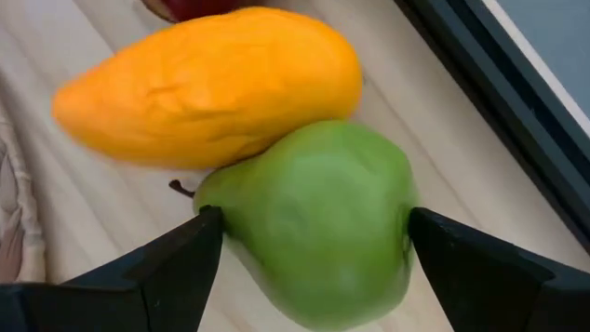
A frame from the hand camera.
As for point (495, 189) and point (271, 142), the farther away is point (495, 189).
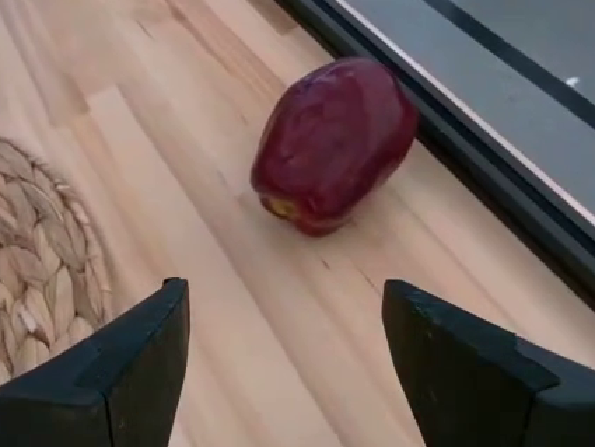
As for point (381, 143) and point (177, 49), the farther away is point (177, 49).
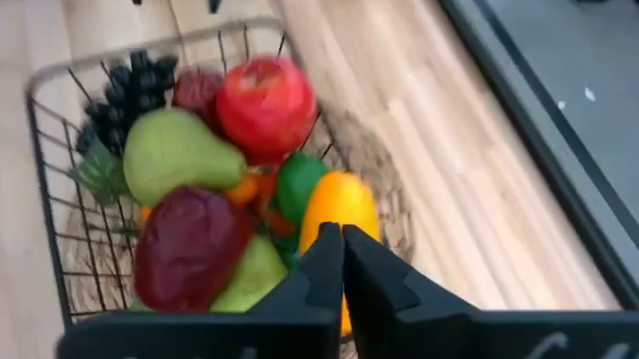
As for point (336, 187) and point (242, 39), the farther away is point (242, 39).
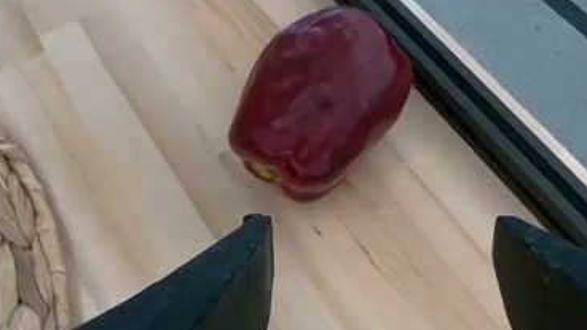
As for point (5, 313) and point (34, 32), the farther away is point (34, 32).
